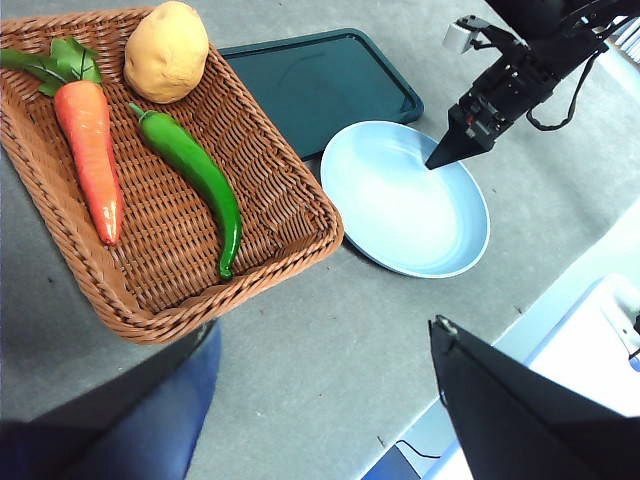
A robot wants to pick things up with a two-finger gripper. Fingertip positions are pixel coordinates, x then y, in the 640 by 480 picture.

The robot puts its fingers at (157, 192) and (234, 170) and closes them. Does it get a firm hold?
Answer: Yes

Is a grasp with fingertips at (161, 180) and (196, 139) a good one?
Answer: Yes

